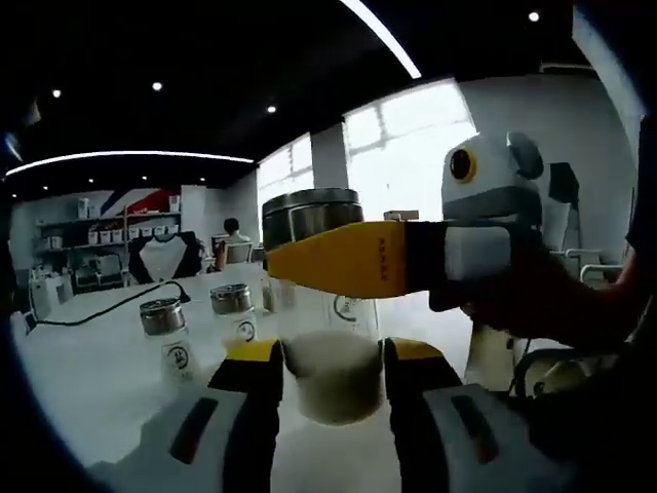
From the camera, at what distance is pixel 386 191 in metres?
2.502

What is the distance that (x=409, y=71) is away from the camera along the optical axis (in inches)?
62.78

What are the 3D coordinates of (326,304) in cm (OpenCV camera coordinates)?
(-0.3, 2.3, 8.3)

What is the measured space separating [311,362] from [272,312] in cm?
32.1

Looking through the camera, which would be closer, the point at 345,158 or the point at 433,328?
the point at 433,328

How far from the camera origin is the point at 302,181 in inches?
133.26

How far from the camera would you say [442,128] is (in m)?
1.960

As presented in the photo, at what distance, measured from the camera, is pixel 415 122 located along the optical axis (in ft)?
7.054

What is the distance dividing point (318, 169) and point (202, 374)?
3.170m

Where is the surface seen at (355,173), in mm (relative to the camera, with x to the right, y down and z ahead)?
(269, -966, 2743)

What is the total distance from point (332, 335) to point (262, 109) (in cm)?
351.5

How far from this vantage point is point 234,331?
0.600 feet

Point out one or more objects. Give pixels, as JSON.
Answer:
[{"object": "white worktop", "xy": [92, 380]}, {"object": "black cable", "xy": [113, 308]}]

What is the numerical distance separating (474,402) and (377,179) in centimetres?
270.5

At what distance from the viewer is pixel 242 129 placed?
10.285 feet

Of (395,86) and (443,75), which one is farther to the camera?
(395,86)

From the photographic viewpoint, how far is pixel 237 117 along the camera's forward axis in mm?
2729

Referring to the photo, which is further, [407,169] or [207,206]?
[207,206]
